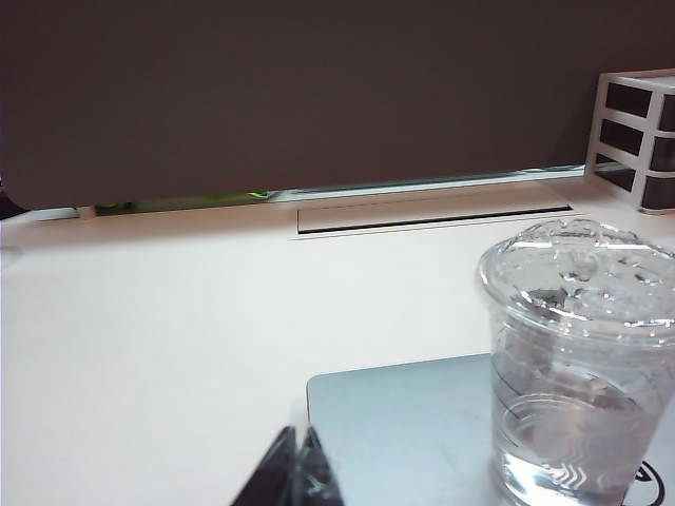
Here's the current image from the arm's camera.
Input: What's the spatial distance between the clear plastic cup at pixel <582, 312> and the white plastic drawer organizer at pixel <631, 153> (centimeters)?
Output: 56.2 cm.
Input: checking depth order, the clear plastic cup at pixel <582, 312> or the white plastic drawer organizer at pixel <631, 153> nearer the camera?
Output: The clear plastic cup.
